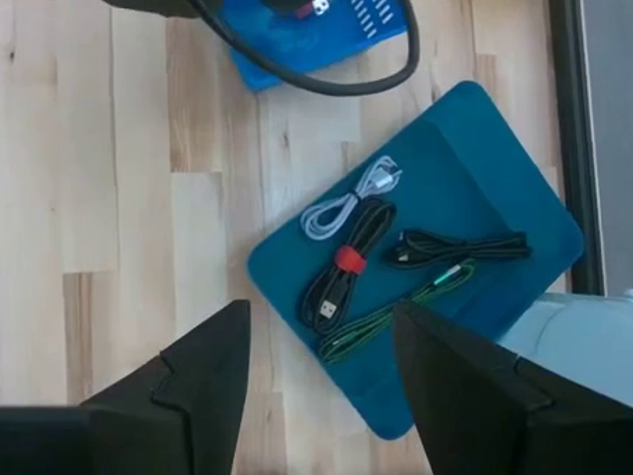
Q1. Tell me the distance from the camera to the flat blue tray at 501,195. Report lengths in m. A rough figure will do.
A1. Approximately 0.45 m

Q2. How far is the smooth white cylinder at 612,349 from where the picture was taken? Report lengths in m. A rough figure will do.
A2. Approximately 0.30 m

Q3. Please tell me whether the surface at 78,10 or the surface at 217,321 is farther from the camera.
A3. The surface at 78,10

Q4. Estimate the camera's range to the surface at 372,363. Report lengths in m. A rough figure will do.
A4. Approximately 0.42 m

